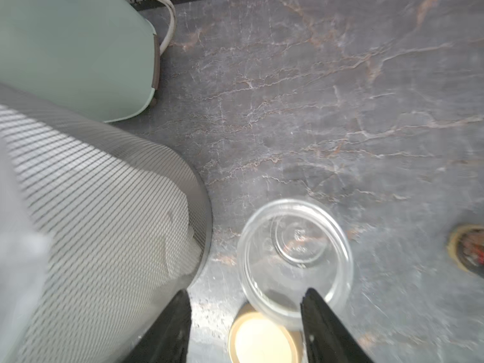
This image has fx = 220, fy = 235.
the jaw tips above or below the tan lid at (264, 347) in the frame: Above
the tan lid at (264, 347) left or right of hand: Right
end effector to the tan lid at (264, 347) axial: 7 centimetres
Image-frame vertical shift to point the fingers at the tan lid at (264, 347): Down
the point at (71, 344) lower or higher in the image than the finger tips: Lower
